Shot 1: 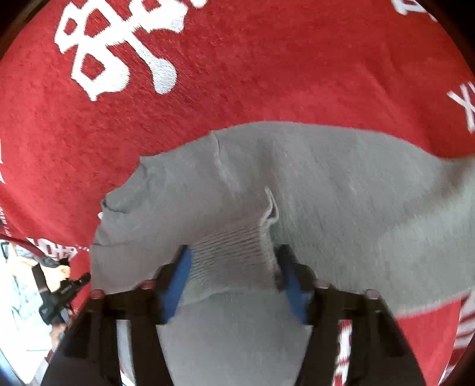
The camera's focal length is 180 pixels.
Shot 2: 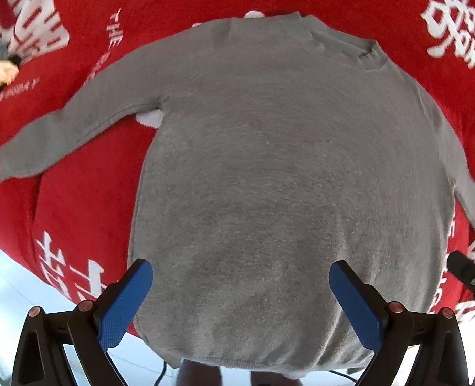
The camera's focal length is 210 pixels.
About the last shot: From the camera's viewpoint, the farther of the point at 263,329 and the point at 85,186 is the point at 85,186.
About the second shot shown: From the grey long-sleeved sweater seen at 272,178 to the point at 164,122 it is 13 cm.
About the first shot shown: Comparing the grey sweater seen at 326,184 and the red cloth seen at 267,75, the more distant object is the red cloth.
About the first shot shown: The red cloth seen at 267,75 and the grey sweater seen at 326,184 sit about 12 cm from each other.
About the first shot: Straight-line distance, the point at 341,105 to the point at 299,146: 7 cm.
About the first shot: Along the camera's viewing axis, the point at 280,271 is 11 cm out.
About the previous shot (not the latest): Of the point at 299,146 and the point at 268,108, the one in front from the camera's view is the point at 299,146.
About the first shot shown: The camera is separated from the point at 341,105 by 14 cm.
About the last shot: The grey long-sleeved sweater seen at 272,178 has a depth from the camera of 20 cm.
